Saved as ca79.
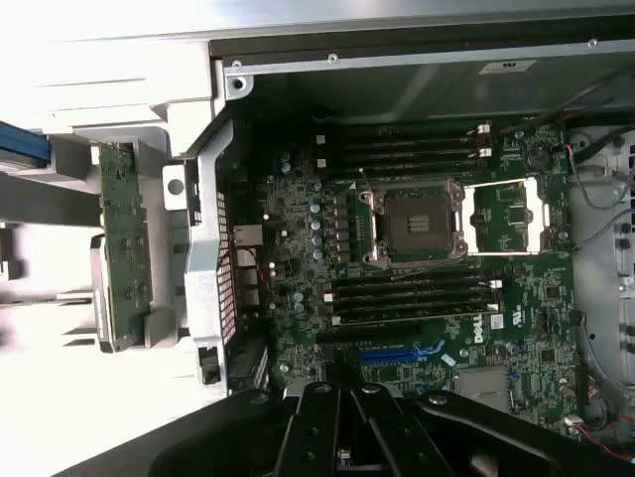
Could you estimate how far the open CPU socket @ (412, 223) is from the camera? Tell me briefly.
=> Roughly 13.9 inches.
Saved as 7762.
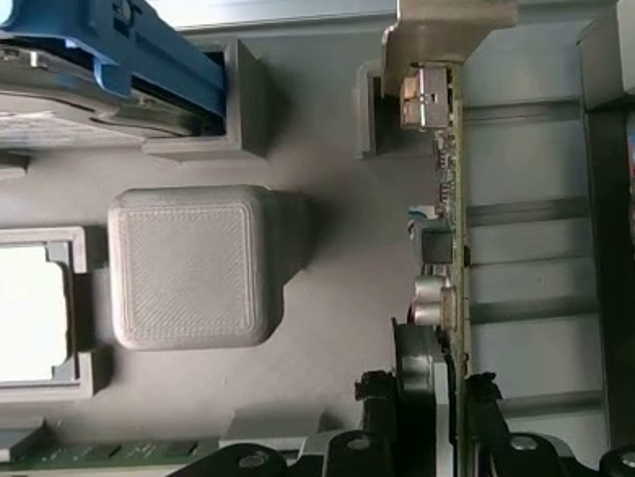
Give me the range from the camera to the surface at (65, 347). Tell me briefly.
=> 10.0 inches.
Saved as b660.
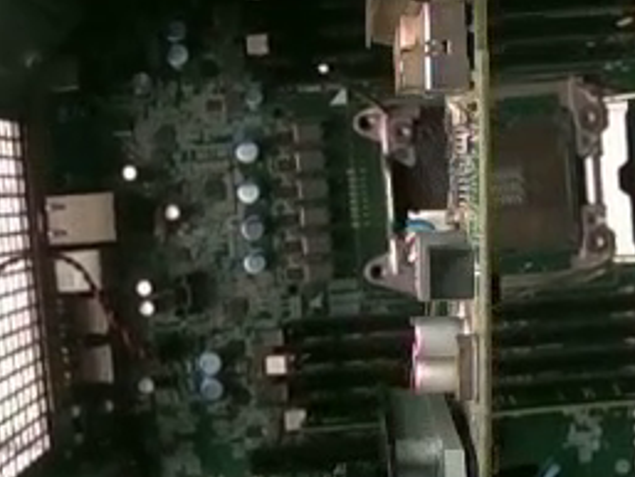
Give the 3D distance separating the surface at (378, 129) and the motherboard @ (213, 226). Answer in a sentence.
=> The distance is about 2.8 inches.
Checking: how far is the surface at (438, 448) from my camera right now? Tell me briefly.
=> Roughly 5.7 inches from the viewpoint.
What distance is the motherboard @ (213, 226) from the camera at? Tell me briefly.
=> Somewhere near 14.6 inches.
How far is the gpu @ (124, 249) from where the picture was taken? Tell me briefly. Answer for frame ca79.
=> 12.1 inches or so.
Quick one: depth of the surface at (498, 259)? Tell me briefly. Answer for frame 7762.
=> Close to 10.0 inches.
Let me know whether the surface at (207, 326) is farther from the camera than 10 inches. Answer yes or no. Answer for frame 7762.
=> No.
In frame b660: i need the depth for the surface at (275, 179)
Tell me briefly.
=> 14.5 inches, roughly.
